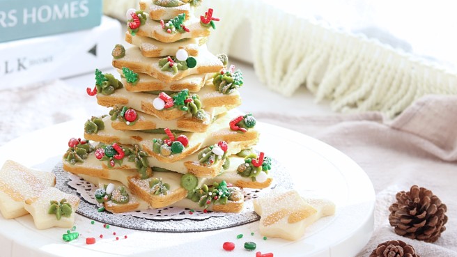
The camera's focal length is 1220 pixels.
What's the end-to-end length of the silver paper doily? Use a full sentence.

At its longest, the silver paper doily measures roughly 169 mm.

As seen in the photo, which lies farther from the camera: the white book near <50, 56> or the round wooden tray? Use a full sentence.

Of the two, the white book near <50, 56> and the round wooden tray, the farther is the white book.

